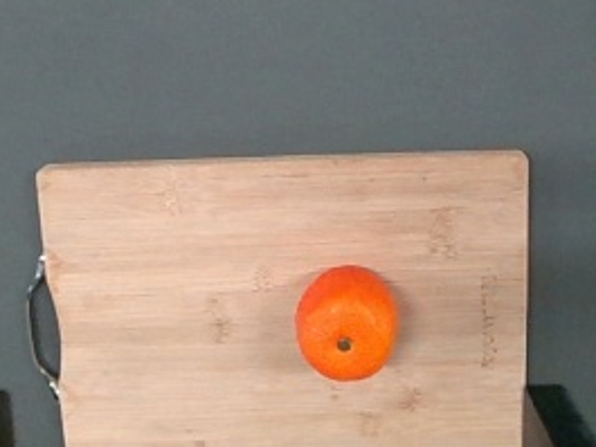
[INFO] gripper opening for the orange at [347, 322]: 2.6 in.
